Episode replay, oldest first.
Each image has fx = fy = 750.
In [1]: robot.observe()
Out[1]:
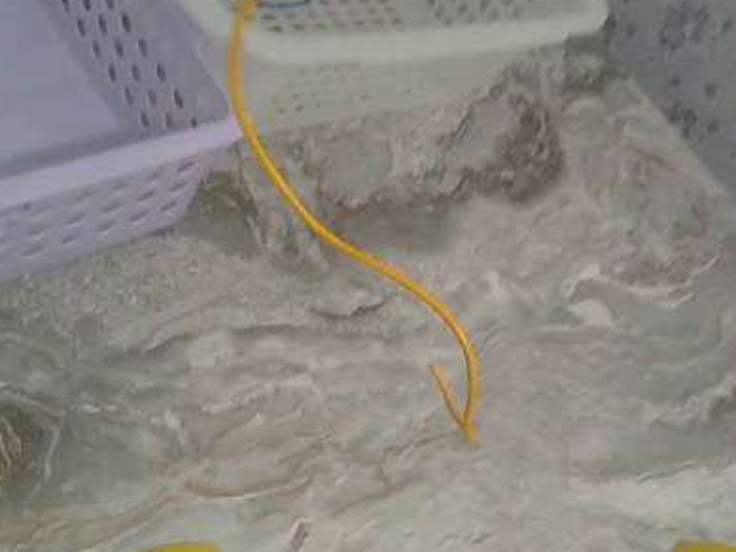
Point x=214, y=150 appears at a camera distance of 29 cm.
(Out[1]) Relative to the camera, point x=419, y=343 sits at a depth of 38 cm.
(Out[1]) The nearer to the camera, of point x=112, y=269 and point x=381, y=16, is point x=112, y=269.
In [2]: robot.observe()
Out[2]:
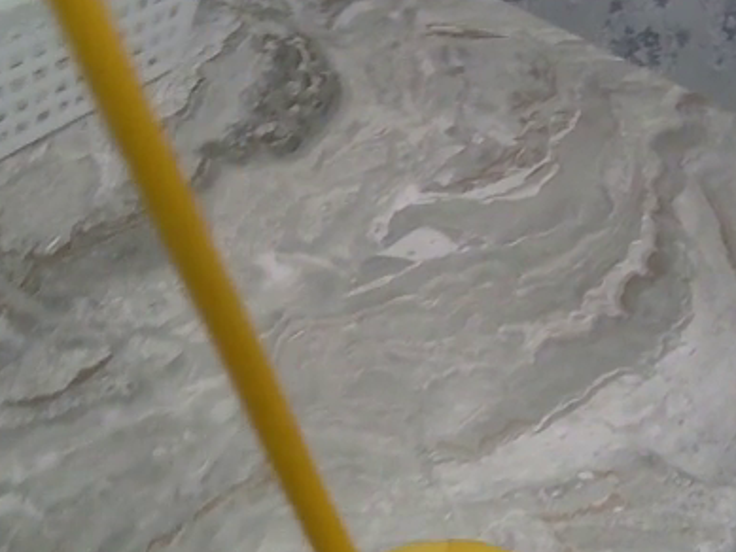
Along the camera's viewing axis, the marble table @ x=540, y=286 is 34 cm out.
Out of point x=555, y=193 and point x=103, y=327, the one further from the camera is point x=555, y=193.
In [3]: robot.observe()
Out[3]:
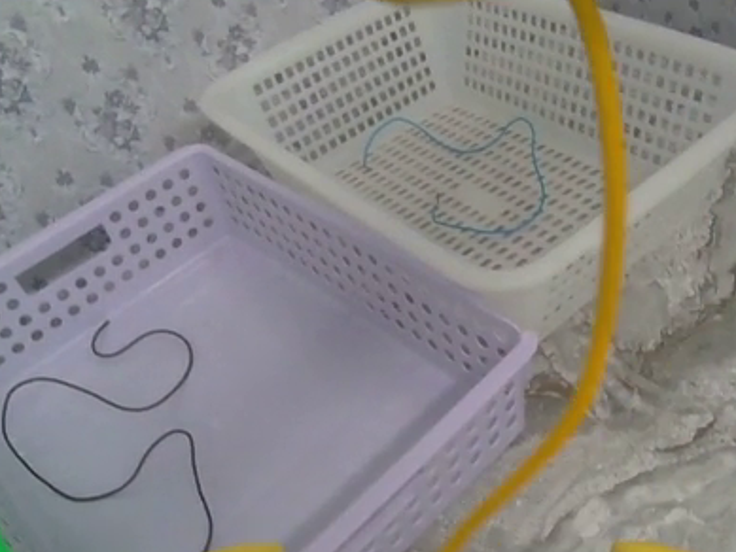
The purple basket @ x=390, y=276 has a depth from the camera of 44 cm.
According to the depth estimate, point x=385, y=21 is 65 cm from the camera.
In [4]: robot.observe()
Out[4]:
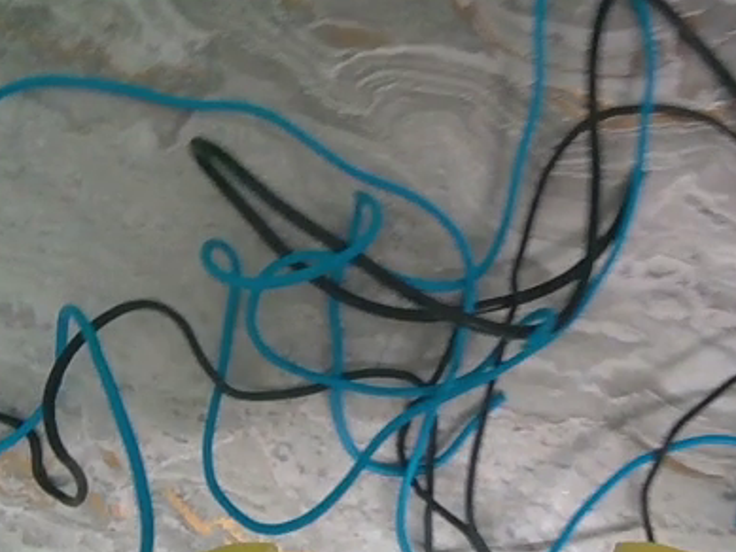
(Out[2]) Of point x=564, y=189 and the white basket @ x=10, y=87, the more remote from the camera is point x=564, y=189.
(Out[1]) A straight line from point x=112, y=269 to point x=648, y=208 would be 37 cm long.
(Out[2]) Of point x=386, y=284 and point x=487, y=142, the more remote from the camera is point x=487, y=142.
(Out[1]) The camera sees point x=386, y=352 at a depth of 37 cm.
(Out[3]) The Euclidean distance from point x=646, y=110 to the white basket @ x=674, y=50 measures 5 cm.
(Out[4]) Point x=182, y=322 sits 15 cm from the camera.
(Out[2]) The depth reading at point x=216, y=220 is 35 cm.
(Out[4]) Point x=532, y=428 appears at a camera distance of 16 cm.
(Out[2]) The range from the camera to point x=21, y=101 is 32 cm.
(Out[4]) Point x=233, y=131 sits 15 cm from the camera.
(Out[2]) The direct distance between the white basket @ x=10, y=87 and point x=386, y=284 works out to 17 cm.
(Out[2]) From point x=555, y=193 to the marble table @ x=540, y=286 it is 7 cm.
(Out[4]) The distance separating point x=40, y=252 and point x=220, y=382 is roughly 4 cm.
